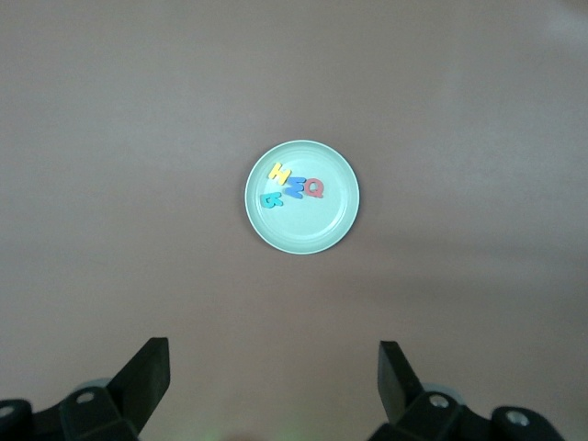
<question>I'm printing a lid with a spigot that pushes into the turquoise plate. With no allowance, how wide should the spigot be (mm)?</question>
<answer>Approximately 188 mm.</answer>
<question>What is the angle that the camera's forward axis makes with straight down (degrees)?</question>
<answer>Approximately 7 degrees.</answer>
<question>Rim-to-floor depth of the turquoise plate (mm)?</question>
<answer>Approximately 18 mm.</answer>
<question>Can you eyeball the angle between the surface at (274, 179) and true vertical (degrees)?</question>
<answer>Approximately 84 degrees.</answer>
